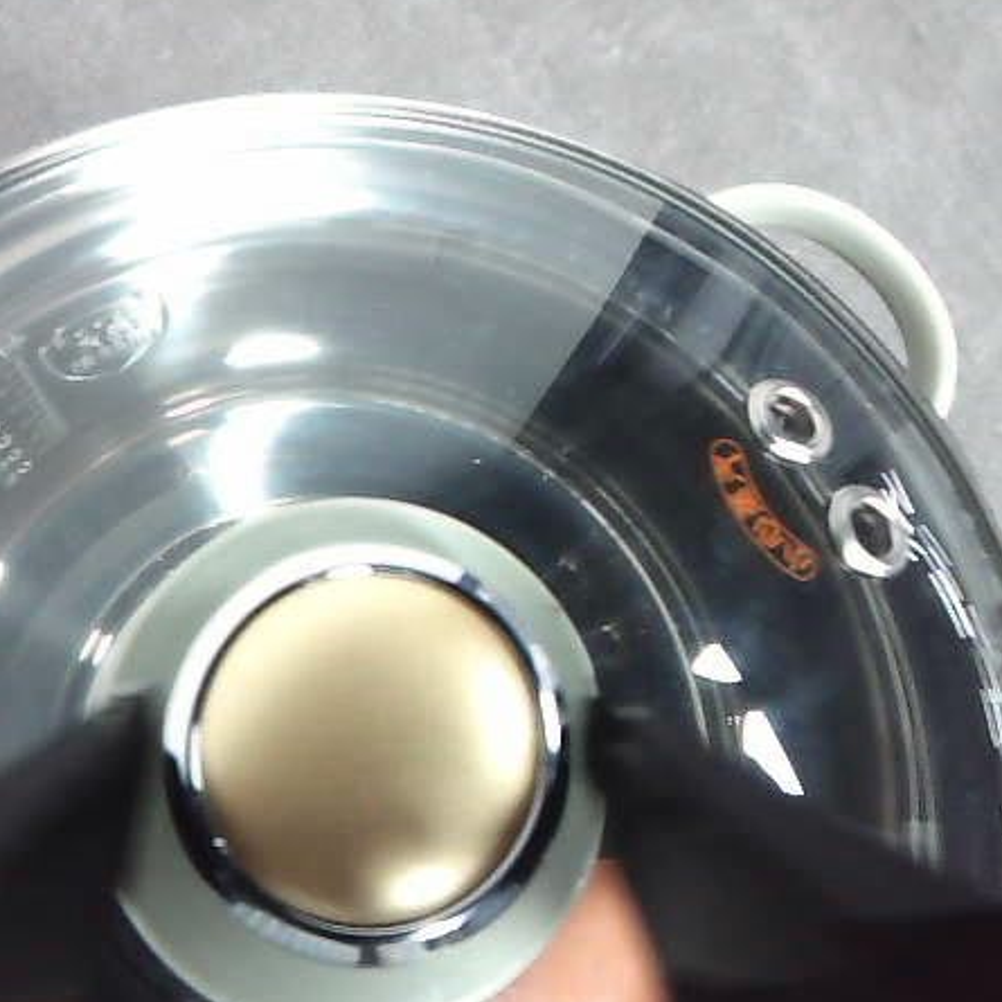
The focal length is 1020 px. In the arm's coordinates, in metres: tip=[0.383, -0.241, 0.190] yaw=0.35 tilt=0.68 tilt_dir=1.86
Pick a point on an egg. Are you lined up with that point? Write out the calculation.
Egg: pixel (609, 987)
Spot straight below the gripper: (369, 716)
Gap right in the picture ≈ 0.037 m
Gap up in the picture ≈ -0.036 m
Picture right, in the arm's axes = (cos(yaw), sin(yaw)) = (cos(0.35), sin(0.35)) = (0.939, 0.343)
Picture up, in the arm's axes = (-sin(yaw), cos(yaw)) = (-0.343, 0.939)
Move = gap right × picture right + gap up × picture up = 0.037 × (0.939, 0.343) + (-0.036) × (-0.343, 0.939) = (0.047, -0.021) m
Target = tip + move = (0.383, -0.241) + (0.047, -0.021) = (0.430, -0.262) m
Distance to move = √(0.047² + (-0.021)²) = 0.051 m
Lined up (within 0.02 m)? 0.051 ≥ 0.02, so no
